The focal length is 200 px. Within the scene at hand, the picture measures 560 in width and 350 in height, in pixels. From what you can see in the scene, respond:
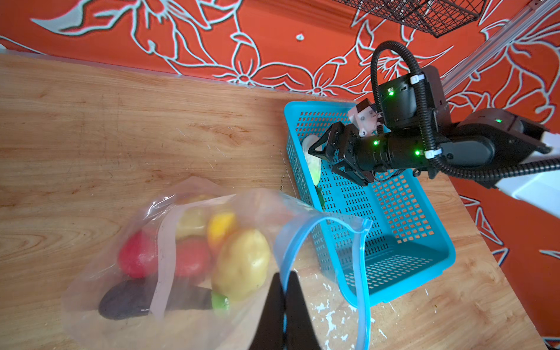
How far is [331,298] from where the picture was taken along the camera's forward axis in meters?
0.367

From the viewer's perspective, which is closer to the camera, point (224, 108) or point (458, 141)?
point (458, 141)

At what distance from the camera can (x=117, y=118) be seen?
1.272 feet

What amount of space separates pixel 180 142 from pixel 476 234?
2.653ft

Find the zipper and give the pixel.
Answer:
[365,290]

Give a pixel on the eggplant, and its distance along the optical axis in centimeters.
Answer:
(127, 300), 26.6 centimeters

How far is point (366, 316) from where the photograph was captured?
0.431ft

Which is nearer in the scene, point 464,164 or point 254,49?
point 464,164

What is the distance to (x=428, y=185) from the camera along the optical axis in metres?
0.588

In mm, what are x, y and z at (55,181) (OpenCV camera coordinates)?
(-349, 9, 316)

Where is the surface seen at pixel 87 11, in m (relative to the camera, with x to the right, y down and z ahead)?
(-0.360, -0.286, 0.368)

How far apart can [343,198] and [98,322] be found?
451 millimetres

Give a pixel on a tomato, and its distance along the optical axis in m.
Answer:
[138, 254], 0.288 m

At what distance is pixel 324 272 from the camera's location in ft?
1.226

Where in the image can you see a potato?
(241,265)

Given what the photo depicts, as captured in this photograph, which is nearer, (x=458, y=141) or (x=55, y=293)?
(x=458, y=141)

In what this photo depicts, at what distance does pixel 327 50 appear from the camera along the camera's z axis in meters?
0.517

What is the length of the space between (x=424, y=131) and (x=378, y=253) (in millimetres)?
287

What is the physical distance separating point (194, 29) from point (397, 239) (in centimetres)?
62.1

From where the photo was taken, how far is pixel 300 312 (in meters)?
0.070

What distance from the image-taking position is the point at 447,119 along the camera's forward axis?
252 millimetres
